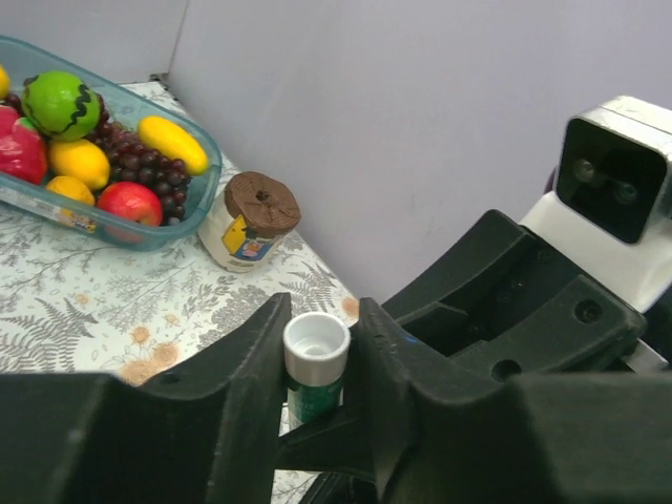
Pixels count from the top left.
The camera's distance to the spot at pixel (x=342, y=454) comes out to 13 cm.
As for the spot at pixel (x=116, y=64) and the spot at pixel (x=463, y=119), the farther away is the spot at pixel (x=116, y=64).
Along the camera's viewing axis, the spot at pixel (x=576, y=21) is 46 cm out.
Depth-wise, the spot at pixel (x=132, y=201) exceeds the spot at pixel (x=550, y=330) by 39 cm.
